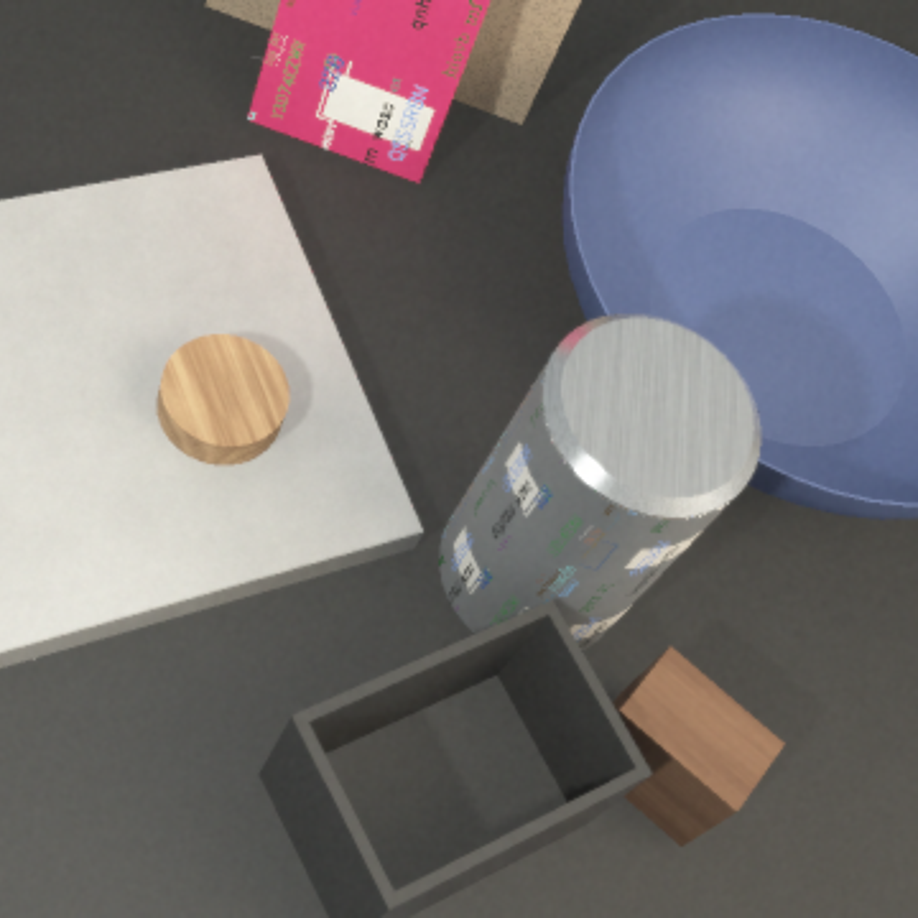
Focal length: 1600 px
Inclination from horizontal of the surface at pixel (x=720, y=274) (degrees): 0°
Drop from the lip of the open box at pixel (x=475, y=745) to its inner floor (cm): 5.5 cm
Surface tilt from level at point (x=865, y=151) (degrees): 40°
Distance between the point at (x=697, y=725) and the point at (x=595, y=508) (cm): 9.4 cm
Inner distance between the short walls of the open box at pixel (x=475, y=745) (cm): 8.3 cm
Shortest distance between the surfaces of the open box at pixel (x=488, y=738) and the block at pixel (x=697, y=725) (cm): 0.9 cm
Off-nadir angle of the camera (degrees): 32°
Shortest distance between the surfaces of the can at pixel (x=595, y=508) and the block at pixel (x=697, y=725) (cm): 1.8 cm
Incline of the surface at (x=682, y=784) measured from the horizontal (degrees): 89°
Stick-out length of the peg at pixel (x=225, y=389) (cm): 1.4 cm
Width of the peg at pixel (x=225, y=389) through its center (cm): 4.2 cm
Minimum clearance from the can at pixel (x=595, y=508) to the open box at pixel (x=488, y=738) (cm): 0.3 cm
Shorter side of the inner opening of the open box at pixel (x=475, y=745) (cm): 5.2 cm
